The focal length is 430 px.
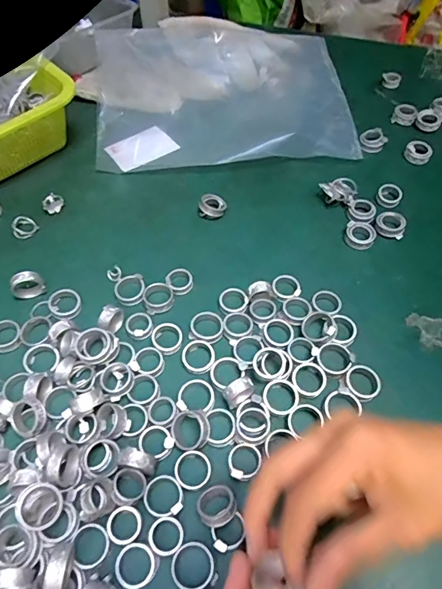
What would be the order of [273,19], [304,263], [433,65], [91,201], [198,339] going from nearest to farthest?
[198,339] → [304,263] → [91,201] → [433,65] → [273,19]

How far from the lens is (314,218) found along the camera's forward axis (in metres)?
0.438

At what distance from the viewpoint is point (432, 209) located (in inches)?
17.35

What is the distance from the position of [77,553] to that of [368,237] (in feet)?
1.155

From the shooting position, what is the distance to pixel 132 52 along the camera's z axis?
1.737 feet

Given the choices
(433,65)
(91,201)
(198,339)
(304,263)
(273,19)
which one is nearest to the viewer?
(198,339)

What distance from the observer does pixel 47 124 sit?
463 millimetres

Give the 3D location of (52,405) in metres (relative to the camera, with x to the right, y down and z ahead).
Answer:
(-0.133, 0.087, 0.336)

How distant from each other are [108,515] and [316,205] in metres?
0.337

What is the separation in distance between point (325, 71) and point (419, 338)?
0.373 m

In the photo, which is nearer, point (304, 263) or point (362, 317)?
point (362, 317)

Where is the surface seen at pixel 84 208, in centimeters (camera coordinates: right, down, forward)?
(-14.2, -9.0, 44.7)

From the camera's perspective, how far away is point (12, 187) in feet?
1.536

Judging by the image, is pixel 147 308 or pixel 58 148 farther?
pixel 58 148

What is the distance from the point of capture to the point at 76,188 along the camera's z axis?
18.28 inches

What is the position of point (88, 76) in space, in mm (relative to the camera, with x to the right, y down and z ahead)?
(-168, -278, 545)

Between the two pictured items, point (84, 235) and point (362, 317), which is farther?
point (84, 235)

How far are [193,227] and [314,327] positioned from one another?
161mm

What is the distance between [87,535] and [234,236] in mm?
283

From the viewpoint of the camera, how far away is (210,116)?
53.3cm

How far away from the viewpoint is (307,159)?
47.7cm

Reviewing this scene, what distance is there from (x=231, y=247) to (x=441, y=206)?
22.3 centimetres

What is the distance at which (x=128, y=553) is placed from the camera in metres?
0.272
